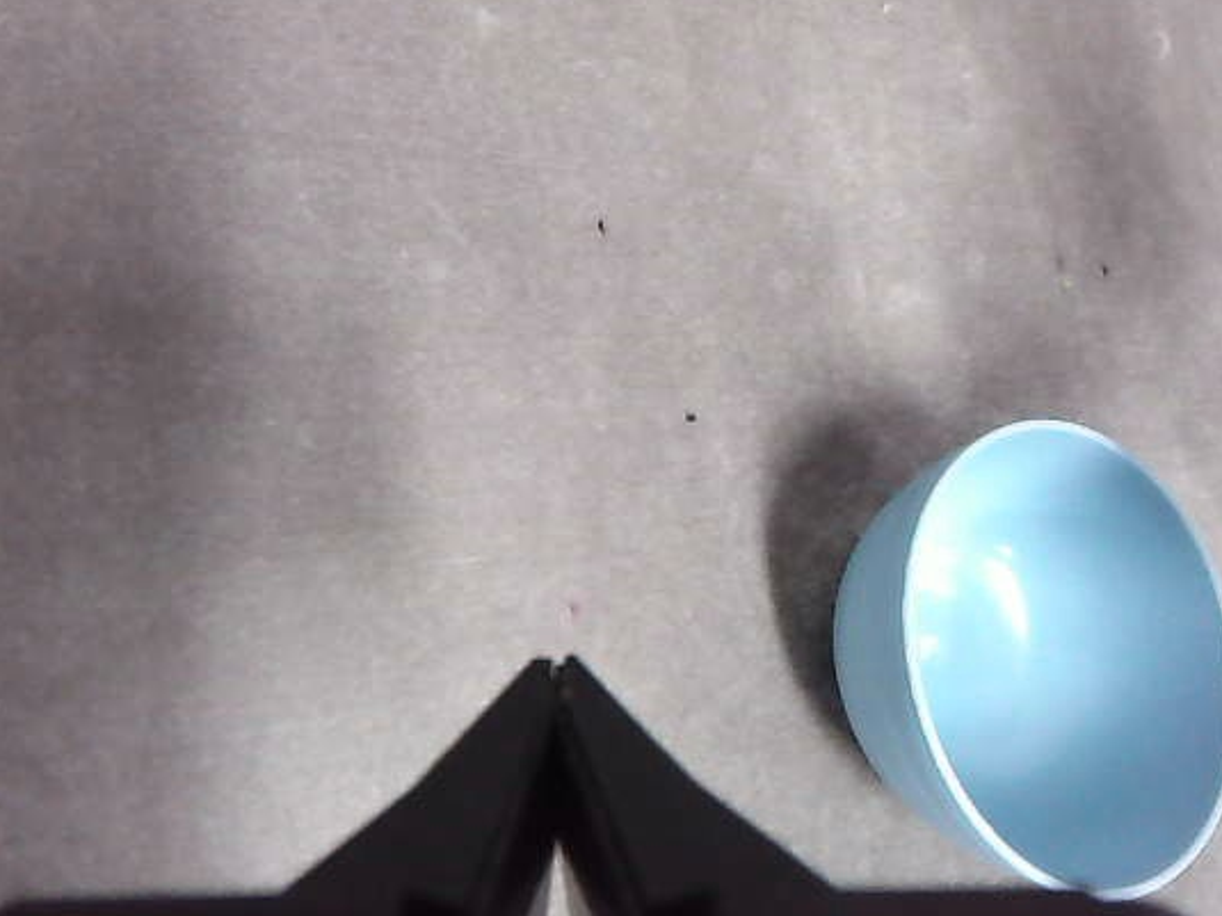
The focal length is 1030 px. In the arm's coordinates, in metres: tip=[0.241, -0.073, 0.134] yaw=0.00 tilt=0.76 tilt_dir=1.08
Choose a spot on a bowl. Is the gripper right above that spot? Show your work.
Bowl: at (1049, 654)
Spot straight below the gripper: (332, 765)
Offset right in the image ≈ 0.215 m
Offset up in the image ≈ 0.034 m
Image right, in the arm's axes = (cos(yaw), sin(yaw)) = (cos(0.00), sin(0.00)) = (1.000, 0.000)
Image up, in the arm's axes = (-sin(yaw), cos(yaw)) = (0.000, 1.000)
Move = offset right × image right + offset up × image up = 0.215 × (1.000, 0.000) + 0.034 × (0.000, 1.000) = (0.215, 0.034) m
New position = tip + move = (0.241, -0.073) + (0.215, 0.034) = (0.456, -0.039) m
Distance to move = √(0.215² + 0.034²) = 0.218 m
Lined up (within 0.02 m)? 0.218 ≥ 0.02, so no
